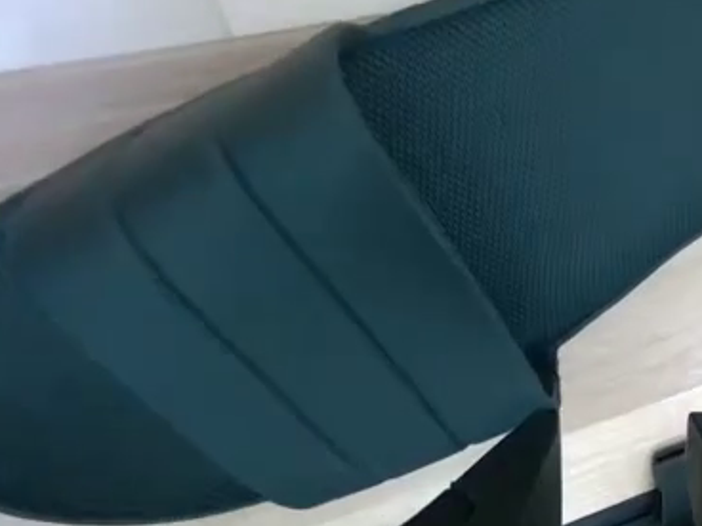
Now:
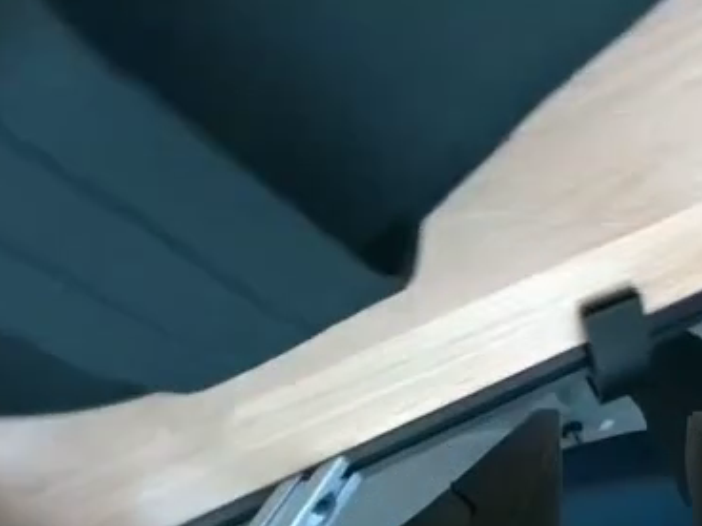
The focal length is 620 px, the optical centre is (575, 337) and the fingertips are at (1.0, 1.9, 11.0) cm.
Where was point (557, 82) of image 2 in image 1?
[689, 237]
